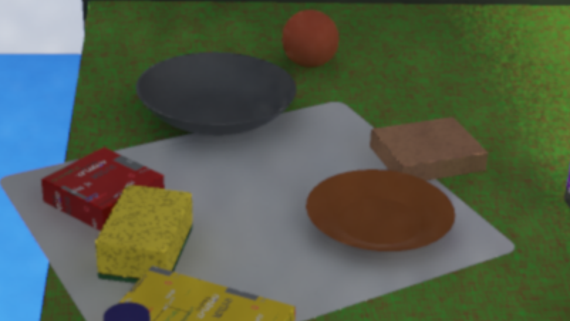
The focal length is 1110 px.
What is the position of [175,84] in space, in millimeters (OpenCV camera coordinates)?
(-125, -87, 1292)

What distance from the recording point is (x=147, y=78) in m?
1.264

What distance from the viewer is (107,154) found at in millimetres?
1128

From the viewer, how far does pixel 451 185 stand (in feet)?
3.777

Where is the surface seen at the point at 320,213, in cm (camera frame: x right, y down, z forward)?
(3.4, 5.2, 107.2)

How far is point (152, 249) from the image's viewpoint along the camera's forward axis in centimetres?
96.9

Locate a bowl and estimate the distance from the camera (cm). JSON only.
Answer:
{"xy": [216, 93], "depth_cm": 130.1}

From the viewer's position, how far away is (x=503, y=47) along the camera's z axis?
1.453 metres

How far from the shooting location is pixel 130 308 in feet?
2.403

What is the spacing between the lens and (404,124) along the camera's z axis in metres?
1.213

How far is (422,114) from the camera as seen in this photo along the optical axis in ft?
4.214
